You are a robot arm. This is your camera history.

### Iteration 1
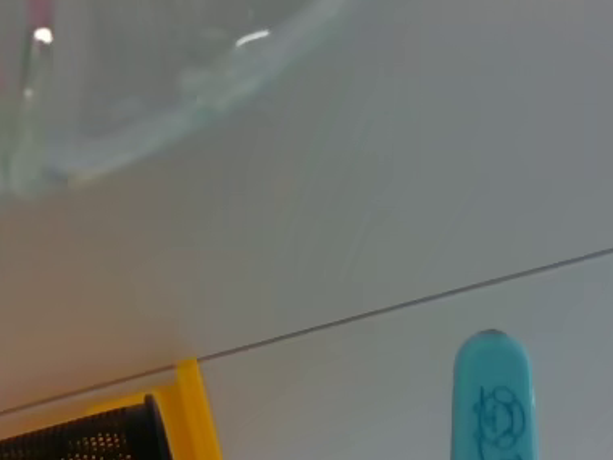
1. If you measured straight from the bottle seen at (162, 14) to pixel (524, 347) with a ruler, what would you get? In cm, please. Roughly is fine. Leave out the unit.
32
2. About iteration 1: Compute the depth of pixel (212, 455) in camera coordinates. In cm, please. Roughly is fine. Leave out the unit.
45
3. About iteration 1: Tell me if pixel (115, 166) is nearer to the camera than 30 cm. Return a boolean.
false

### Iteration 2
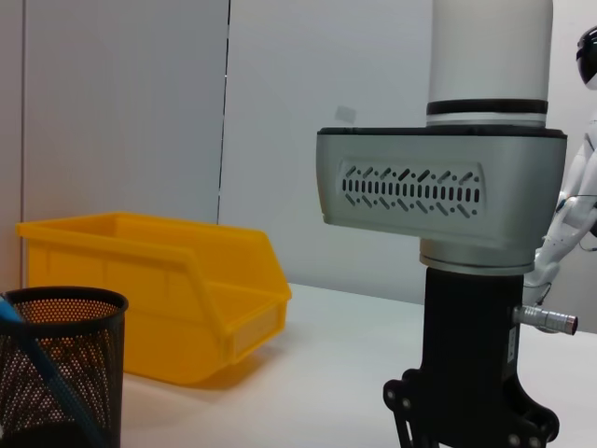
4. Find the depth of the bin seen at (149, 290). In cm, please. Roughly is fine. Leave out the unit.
47
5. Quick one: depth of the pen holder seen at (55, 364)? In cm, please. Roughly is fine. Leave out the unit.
31

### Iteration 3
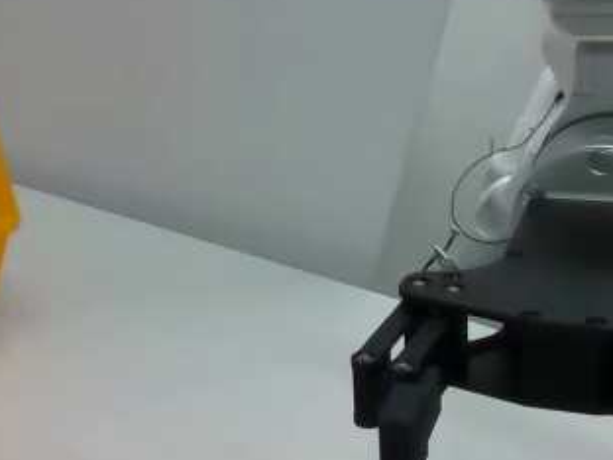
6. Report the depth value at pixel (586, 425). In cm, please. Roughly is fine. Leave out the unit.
66
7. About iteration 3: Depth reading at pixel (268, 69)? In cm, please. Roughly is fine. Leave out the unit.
81
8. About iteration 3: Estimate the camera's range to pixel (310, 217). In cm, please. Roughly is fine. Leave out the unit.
83
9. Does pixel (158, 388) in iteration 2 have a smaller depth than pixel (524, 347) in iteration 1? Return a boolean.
true
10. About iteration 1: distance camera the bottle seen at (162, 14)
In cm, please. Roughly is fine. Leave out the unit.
39
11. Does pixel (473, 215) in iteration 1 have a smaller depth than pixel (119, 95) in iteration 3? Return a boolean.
true
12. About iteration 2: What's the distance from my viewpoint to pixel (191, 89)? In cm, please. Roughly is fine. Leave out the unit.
79
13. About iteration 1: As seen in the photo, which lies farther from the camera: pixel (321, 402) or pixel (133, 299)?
pixel (321, 402)
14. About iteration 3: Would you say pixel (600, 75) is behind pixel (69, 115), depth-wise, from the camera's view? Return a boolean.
false
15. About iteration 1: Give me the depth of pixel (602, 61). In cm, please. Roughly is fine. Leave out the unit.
47
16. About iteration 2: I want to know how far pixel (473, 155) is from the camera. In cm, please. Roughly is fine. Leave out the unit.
22
